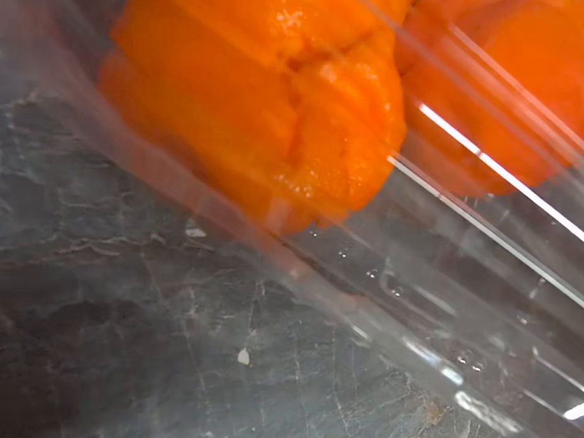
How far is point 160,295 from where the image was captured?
13.7cm

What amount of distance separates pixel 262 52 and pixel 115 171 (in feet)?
0.20

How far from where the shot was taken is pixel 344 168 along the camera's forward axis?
0.10 m

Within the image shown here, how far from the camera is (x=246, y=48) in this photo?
0.321ft

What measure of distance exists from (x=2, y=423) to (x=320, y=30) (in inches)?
4.54

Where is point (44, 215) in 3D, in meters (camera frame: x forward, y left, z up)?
(0.124, 0.061, 0.001)

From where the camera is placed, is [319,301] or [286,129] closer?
[286,129]

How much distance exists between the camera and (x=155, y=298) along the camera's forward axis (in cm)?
13.6

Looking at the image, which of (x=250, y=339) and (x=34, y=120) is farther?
(x=250, y=339)

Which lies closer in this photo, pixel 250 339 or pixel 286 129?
pixel 286 129

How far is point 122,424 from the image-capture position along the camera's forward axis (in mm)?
128

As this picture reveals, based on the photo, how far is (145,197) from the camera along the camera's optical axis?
0.450ft

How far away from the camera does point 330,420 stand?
16.3 cm

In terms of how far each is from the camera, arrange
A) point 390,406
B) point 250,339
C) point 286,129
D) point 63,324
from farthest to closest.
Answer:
point 390,406, point 250,339, point 63,324, point 286,129

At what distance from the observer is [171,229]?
0.14 meters

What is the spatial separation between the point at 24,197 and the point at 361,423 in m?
0.14

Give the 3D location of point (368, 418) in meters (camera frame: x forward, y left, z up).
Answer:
(0.173, -0.033, -0.078)

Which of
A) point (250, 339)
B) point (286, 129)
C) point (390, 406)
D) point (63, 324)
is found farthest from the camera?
point (390, 406)

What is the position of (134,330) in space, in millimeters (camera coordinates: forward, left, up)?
(132, 43, -30)

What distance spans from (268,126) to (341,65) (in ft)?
0.08

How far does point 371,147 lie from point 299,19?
0.03m

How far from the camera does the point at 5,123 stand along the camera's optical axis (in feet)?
0.40
